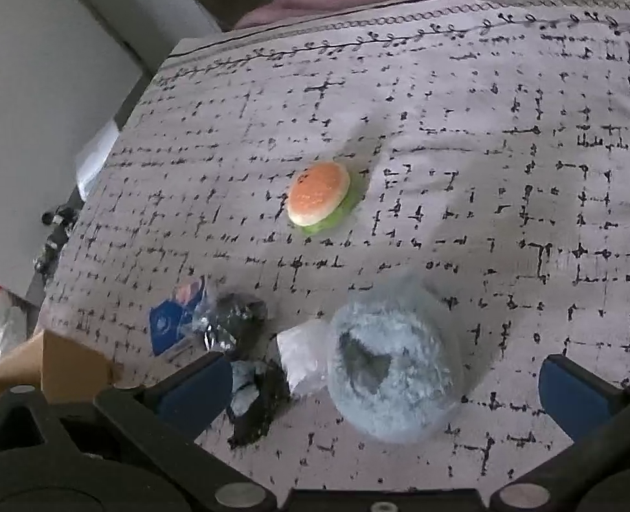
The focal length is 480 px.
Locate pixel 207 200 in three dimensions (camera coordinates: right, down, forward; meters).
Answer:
(-0.111, -0.056, 0.489)

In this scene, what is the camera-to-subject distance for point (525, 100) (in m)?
0.353

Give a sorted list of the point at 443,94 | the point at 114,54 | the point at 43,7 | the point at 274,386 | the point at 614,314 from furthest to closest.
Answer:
the point at 114,54, the point at 43,7, the point at 443,94, the point at 274,386, the point at 614,314

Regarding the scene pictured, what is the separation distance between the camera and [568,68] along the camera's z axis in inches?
13.65

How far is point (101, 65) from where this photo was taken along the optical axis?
4.880ft

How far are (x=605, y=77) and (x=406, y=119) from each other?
0.178 meters

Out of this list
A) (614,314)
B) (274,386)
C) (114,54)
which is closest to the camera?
(614,314)

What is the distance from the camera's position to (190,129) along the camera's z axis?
55.5 cm

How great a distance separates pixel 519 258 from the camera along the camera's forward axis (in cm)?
29.7

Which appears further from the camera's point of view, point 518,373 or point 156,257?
point 156,257

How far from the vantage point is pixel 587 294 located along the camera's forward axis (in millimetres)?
264

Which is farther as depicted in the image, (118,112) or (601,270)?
(118,112)

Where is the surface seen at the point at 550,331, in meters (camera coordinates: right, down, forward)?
(0.141, 0.047, 0.266)

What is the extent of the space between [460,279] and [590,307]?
0.088m

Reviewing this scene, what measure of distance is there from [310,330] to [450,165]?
166 mm

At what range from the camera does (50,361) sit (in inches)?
14.76

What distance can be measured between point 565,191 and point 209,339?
28.1 centimetres

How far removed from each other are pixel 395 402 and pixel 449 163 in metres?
0.202

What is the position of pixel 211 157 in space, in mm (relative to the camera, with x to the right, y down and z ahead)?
(-114, -105, 511)

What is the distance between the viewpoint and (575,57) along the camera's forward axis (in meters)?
0.347

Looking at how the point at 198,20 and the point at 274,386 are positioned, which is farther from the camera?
the point at 198,20

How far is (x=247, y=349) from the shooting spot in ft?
1.188

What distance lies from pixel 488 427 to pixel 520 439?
0.021 metres
